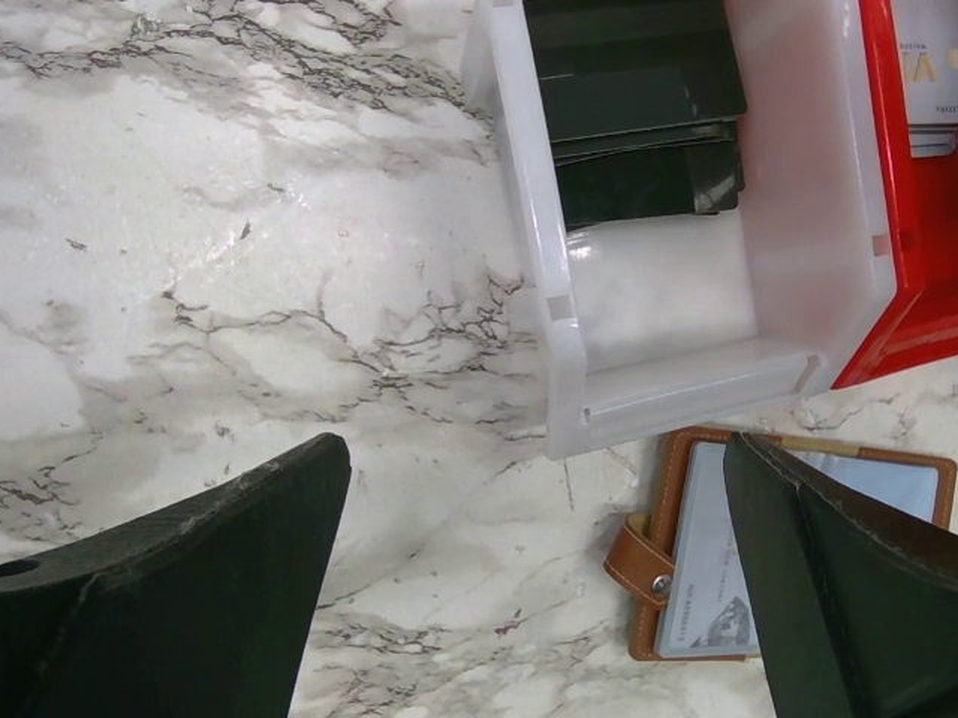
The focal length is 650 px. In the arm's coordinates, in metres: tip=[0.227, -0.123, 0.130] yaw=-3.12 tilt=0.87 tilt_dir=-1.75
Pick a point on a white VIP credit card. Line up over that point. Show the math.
White VIP credit card: pixel (949, 100)
Going straight down, the gripper lands at: (481, 406)
Error right in the picture ≈ 0.201 m
Error up in the picture ≈ 0.133 m
Picture right, in the arm's axes = (cos(yaw), sin(yaw)) = (cos(-3.12), sin(-3.12)) = (-1.000, -0.022)
Picture up, in the arm's axes = (-sin(yaw), cos(yaw)) = (0.022, -1.000)
Move = error right * picture right + error up * picture up = 0.201 * (-1.000, -0.022) + 0.133 * (0.022, -1.000) = (-0.198, -0.137) m
New position = tip + move = (0.227, -0.123) + (-0.198, -0.137) = (0.029, -0.260) m
Distance to move = sqrt((-0.198)^2 + (-0.137)^2) = 0.241 m
Already lined up (within 0.02 m)? 0.241 >= 0.02, so no
